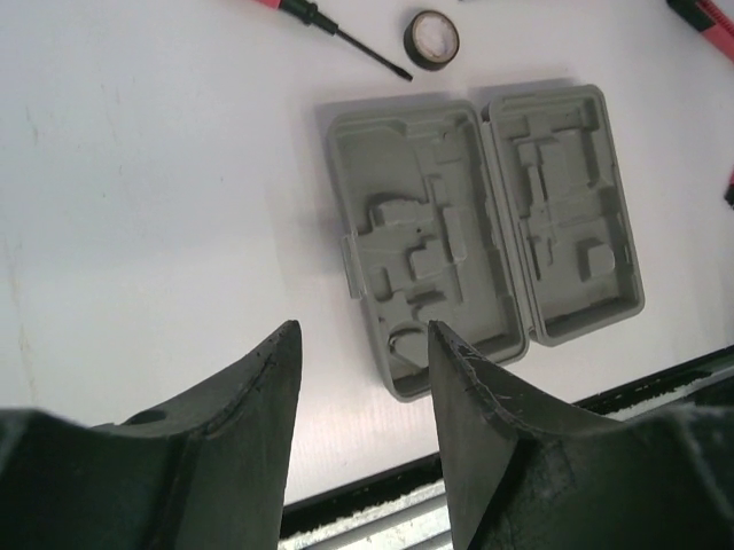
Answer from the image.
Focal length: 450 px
Input: Is 10 cm more than the distance from the fingertips to the grey case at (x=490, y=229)?
(A) No
(B) Yes
Output: A
